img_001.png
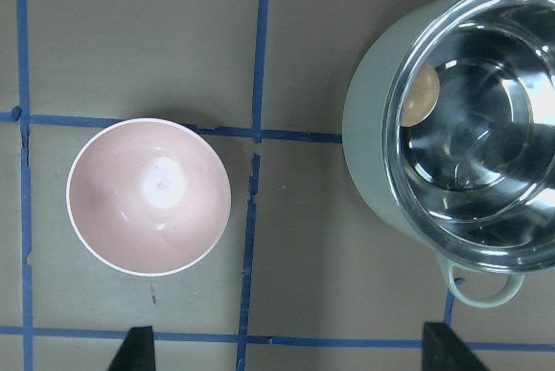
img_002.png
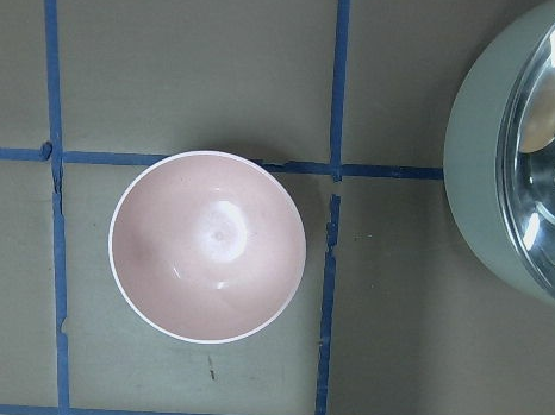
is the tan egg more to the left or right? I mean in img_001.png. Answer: Right.
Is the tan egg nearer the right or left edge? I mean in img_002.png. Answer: Right.
